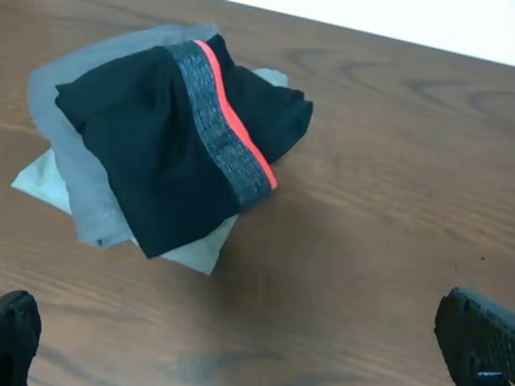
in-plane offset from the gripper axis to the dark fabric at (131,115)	Left by 103 mm, down by 64 mm.
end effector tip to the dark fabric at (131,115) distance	329 mm.
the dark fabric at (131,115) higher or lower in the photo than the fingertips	Higher.
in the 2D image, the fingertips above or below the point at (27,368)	Above.
